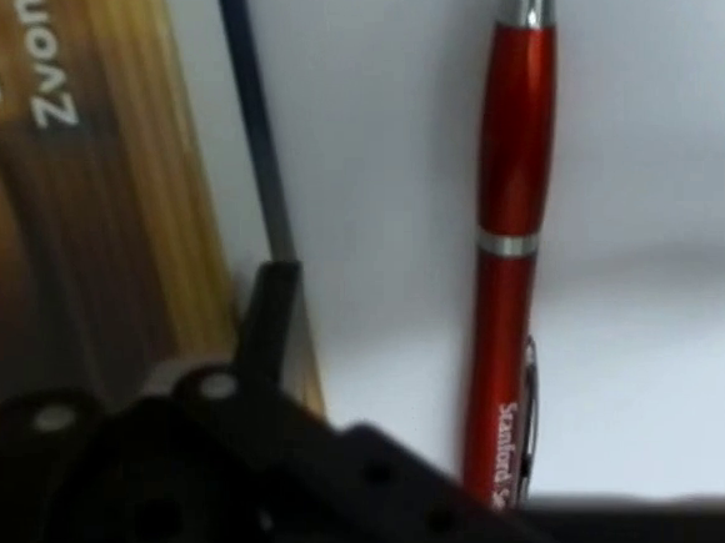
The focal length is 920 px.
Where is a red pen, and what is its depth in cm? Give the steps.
Pixel: (521, 86)
Edges: (479, 215), (542, 219)
Span in the image = sqrt((542 - 479)^2 + (219 - 215)^2) = 63 px
Actual span ≈ 1.1 cm
Distance from the camera = focal length * actual span / span in the image = 920 * 1.1 / 63 = 16.1 cm
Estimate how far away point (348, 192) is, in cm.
17.9
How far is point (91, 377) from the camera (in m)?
0.16
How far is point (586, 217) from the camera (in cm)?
17.4
